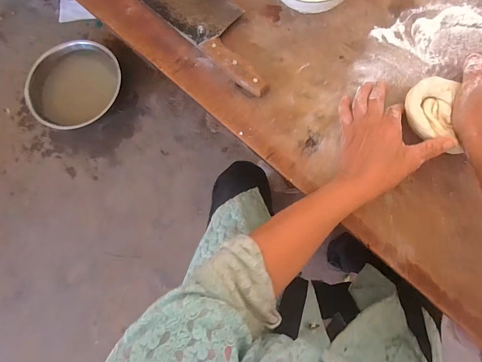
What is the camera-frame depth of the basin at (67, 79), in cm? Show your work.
Edges: (25, 84), (121, 84)
Actual size across the line of sight ≈ 33.4 cm
Size in pixels = 121 - 25 = 96 px
Focal length ≈ 290 px
Depth = focal length × actual size / size in pixels = 290 × 33.4 / 96 = 100.9 cm
